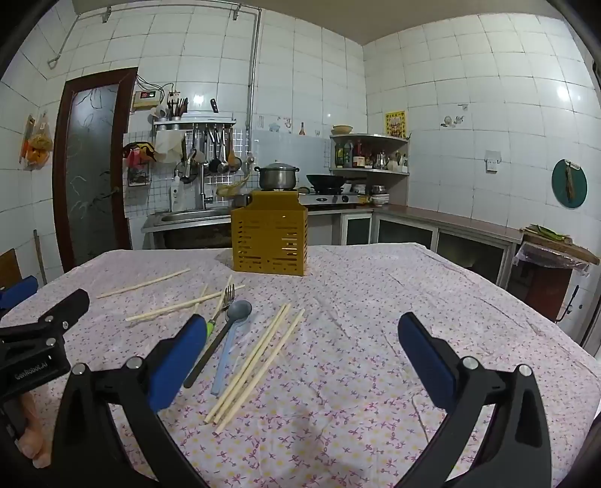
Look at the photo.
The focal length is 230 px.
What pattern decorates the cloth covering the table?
Small flowers
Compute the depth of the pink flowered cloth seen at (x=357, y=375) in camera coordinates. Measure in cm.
Depth: 20.3 cm.
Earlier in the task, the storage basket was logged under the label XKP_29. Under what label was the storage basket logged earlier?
XKP_29
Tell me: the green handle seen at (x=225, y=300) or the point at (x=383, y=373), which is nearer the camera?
The point at (x=383, y=373) is the nearer one.
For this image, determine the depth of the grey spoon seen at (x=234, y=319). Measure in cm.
It's roughly 29.4 cm from the lens.
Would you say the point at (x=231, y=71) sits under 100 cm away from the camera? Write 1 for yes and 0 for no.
0
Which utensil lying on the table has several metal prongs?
Fork
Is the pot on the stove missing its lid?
No, the pot has its lid on.
